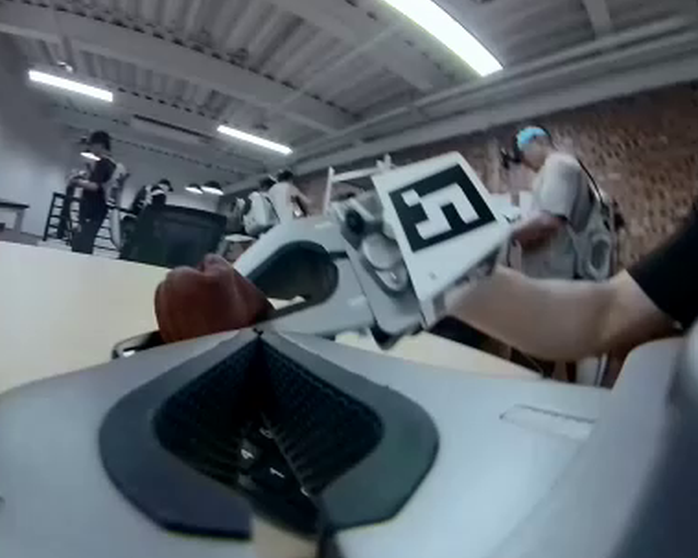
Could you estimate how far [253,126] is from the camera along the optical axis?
4182 mm

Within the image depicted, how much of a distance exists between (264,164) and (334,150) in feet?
4.470

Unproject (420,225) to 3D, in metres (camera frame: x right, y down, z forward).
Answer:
(0.047, -0.033, 0.185)

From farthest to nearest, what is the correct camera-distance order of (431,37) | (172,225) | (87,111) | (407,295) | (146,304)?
(87,111) → (431,37) → (172,225) → (146,304) → (407,295)

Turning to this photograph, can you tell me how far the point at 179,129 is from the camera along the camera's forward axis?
377.8cm

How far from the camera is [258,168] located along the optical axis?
15.249 ft

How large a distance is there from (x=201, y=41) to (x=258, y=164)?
2.626 meters

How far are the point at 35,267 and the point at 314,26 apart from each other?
3.043 meters

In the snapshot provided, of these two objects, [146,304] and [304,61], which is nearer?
[146,304]

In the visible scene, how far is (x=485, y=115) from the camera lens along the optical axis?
9.003 ft

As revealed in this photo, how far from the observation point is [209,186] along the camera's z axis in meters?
4.327

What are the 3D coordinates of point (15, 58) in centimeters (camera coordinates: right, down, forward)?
(-466.7, -296.5, 119.0)

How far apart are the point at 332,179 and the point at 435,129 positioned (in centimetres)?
146.8

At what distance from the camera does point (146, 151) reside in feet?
12.071

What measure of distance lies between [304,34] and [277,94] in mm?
1094

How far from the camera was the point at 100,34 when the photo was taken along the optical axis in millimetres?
1401

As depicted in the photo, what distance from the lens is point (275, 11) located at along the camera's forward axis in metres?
1.786

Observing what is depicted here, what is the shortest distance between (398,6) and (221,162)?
4.030 metres

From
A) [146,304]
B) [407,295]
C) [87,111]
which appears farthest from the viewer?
[87,111]

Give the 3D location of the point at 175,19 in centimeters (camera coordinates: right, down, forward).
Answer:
(-162.8, -266.3, 164.9)

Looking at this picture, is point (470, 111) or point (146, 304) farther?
point (470, 111)

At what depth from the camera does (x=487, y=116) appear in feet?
8.975
